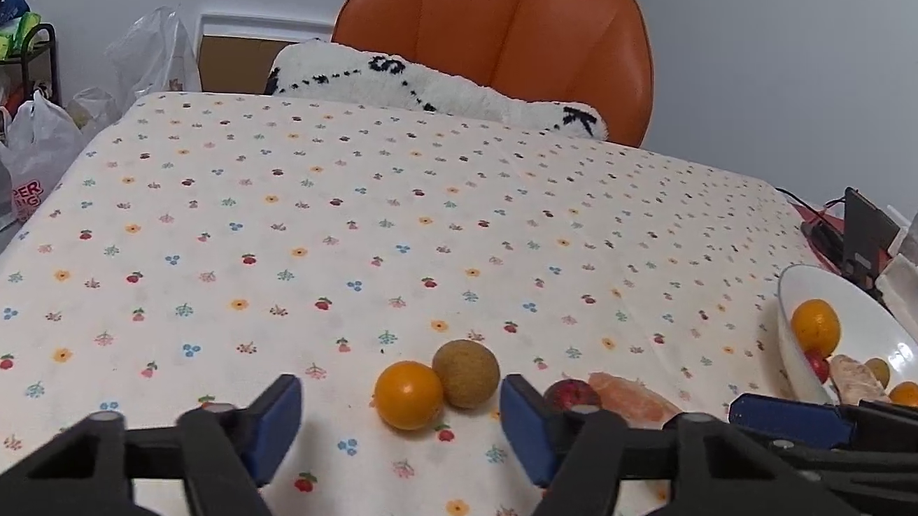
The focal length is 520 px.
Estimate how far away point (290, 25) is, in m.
1.451
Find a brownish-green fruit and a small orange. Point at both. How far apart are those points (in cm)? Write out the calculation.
Brownish-green fruit: at (469, 373), depth ≈ 19.0 cm
Small orange: at (406, 392), depth ≈ 17.6 cm
Difference across the image ≈ 2.3 cm
Depth difference = 19.0 - 17.6 = 1.4 cm
Distance = √(difference across the image² + depth difference²) = √(2.3² + 1.4²) = 2.7 cm
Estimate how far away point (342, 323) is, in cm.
22.3
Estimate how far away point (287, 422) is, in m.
0.132
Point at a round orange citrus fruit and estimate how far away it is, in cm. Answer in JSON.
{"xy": [814, 323], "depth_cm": 24.5}
